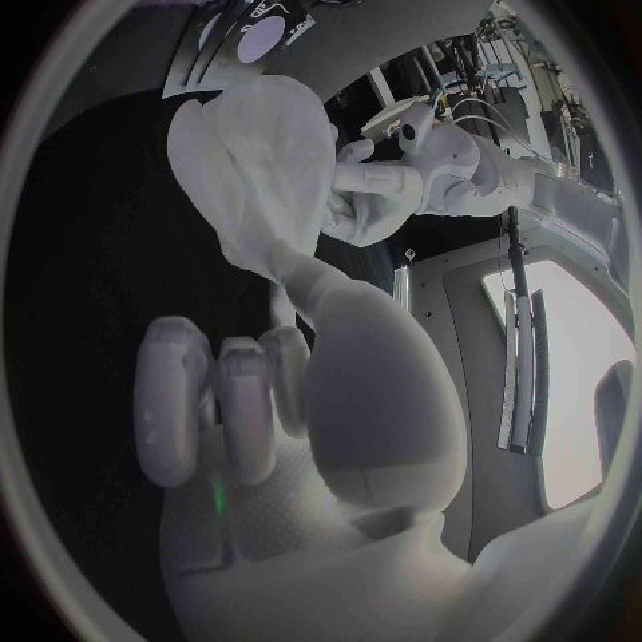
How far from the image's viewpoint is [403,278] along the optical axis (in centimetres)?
264.0

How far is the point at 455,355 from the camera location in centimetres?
143.8

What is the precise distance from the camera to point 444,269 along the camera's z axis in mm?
2235

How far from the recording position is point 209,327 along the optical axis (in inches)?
17.18

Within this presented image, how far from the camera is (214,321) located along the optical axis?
1.480ft

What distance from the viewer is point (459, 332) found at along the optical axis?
1.544m

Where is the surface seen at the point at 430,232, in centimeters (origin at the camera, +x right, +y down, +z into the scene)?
(183.2, -114.0, 243.2)

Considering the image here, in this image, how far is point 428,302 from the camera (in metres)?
2.057

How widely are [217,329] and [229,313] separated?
0.187 feet

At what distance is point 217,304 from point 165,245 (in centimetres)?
19.7

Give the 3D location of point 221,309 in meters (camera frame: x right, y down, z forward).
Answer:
(-0.273, -0.025, 0.475)

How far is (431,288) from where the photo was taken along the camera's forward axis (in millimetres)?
2186

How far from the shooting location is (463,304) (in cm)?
169.6

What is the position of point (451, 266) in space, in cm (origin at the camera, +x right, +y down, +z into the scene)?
(199.6, -63.4, 217.8)
